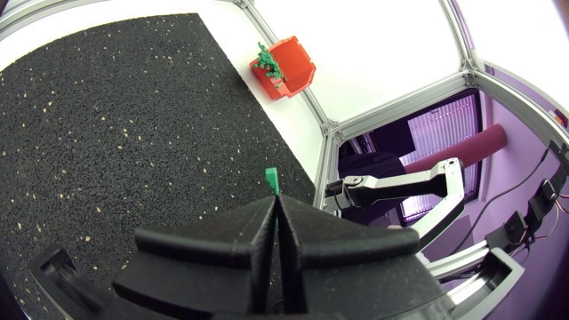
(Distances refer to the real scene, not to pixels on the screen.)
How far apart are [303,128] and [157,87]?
1.702ft

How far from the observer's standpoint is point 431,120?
7.205 ft

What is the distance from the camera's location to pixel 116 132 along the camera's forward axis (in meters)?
0.190

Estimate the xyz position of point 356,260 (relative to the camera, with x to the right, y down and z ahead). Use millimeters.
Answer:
(17, 25, 36)

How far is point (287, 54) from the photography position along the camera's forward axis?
2.138 ft

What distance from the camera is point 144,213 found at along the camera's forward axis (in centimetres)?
18.9

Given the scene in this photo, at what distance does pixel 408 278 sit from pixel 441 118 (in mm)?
3130

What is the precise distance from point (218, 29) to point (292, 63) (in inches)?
11.46

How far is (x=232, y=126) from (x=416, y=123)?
2814 millimetres

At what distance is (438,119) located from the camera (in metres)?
2.143

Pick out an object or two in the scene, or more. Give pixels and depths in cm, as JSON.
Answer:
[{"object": "red box", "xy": [289, 66], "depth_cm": 67.2}]

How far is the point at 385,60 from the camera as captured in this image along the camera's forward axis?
66.3 centimetres

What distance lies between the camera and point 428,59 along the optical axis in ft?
1.929

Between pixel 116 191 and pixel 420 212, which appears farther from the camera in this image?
pixel 420 212

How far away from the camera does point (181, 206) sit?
235 mm

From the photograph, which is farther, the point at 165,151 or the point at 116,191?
the point at 165,151

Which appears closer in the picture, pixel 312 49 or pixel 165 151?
pixel 165 151

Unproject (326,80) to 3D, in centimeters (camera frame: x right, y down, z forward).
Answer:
(20.9, -26.7, 78.6)
